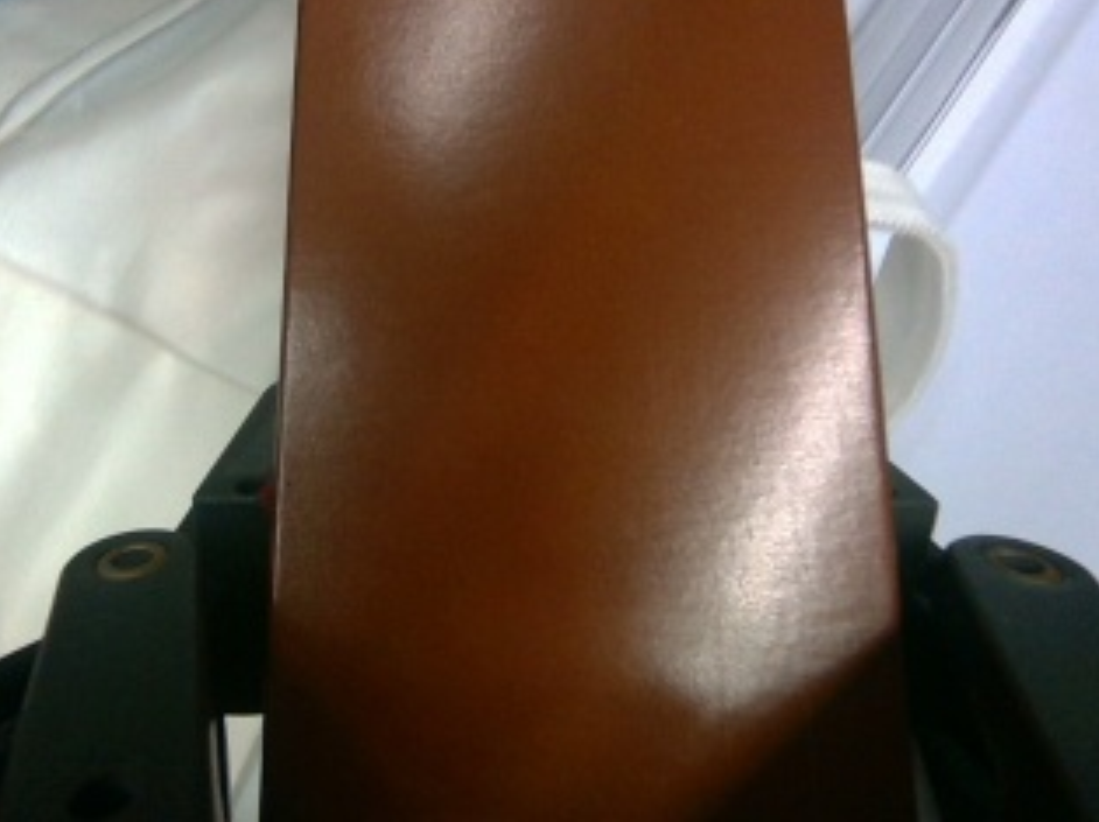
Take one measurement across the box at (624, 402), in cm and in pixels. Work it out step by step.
Real size ≈ 5.7 cm
Endpoints: (285, 402), (880, 402)
Size in pixels = 880 - 285 = 595 px
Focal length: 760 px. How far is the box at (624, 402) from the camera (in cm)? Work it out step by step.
Depth = focal length * real size / size in pixels = 760 * 5.7 / 595 = 7.3 cm
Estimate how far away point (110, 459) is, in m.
0.250
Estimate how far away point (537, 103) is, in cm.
7.8
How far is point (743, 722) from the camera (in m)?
0.068
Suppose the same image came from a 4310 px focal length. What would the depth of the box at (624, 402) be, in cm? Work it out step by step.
Depth = focal length * real size / size in pixels = 4310 * 5.7 / 595 = 41.3 cm
